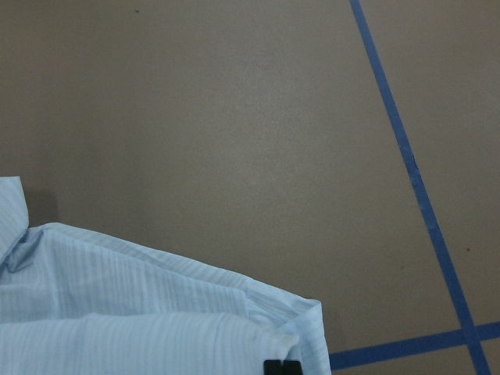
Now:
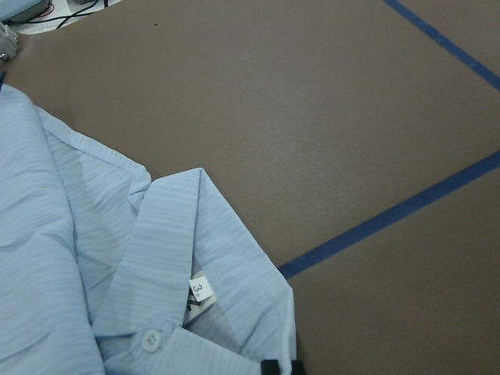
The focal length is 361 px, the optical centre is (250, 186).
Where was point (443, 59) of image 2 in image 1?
[408, 205]
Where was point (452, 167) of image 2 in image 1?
[359, 339]
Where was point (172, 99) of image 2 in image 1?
[119, 125]
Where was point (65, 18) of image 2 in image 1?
out of view
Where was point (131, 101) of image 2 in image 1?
[73, 107]
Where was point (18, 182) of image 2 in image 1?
out of view
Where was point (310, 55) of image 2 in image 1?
[284, 135]
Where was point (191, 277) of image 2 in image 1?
out of view
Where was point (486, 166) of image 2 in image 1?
[390, 350]
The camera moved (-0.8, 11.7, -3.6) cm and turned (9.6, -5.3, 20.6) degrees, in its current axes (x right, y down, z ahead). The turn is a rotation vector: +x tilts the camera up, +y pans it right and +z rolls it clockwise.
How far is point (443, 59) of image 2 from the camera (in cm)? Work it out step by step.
In image 1: (408, 205)
Lens distortion: small
Corrected for the turn = (408, 205) rotated by (-9.6, 5.3, -20.6) degrees = (458, 201)
Parallax in y = 201 − 59 = 142 px
Pixels from centre = 201 − 186 = 15 px
Depth = (focal length × move down − pixels from centre × move ahead) / parallax = (361 × 11.7 − 15 × (-3.6)) / 142 = (4223.7 − (-54)) / 142 = 4277.7 / 142 = 30.1 cm
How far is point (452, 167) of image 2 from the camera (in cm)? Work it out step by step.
In image 1: (359, 339)
Lens distortion: small
Corrected for the turn = (359, 339) rotated by (-9.6, 5.3, -20.6) degrees = (472, 361)
Parallax in y = 361 − 167 = 194 px
Pixels from centre = 361 − 186 = 175 px
Depth = (focal length × move down − pixels from centre × move ahead) / parallax = (361 × 11.7 − 175 × (-3.6)) / 194 = (4223.7 − (-630)) / 194 = 4853.7 / 194 = 25.0 cm
